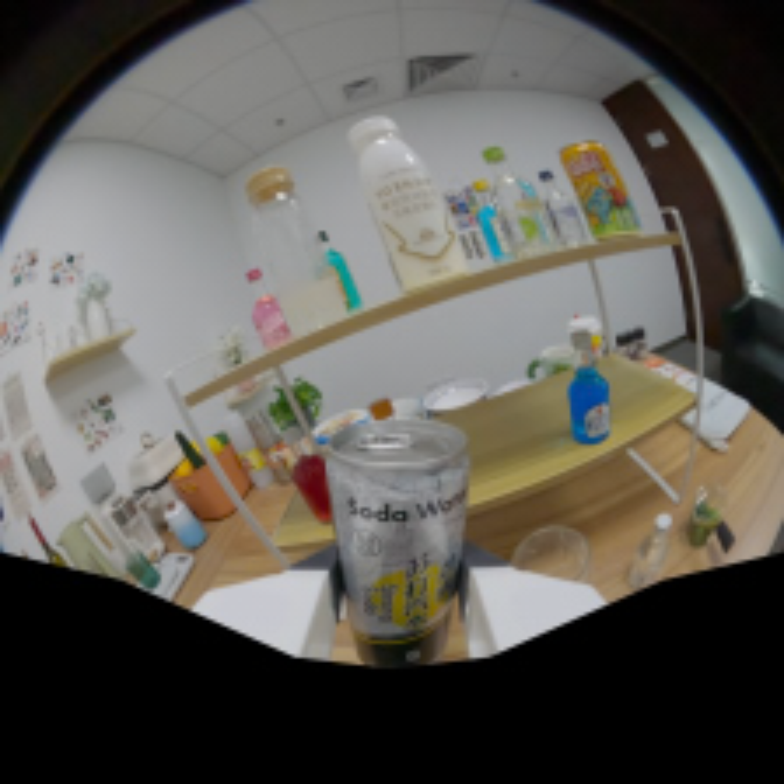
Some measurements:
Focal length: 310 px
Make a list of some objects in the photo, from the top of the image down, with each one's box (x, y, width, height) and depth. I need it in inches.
1. white milk bottle: [350, 116, 119, 174], 6.8 in
2. clear glass bottle: [483, 147, 45, 112], 6.9 in
3. clear glass bottle: [245, 168, 101, 168], 8.0 in
4. clear glass bottle: [539, 172, 49, 76], 9.8 in
5. two-tier wooden shelf: [168, 210, 528, 354], 11.2 in
6. teal bottle: [318, 231, 46, 81], 12.1 in
7. pink bottle: [245, 270, 45, 80], 12.2 in
8. blue bottle: [567, 332, 42, 112], 8.5 in
9. green potted plant: [270, 378, 52, 56], 58.1 in
10. blue bottle: [164, 500, 42, 50], 21.3 in
11. clear glass bowl: [511, 525, 81, 56], 8.2 in

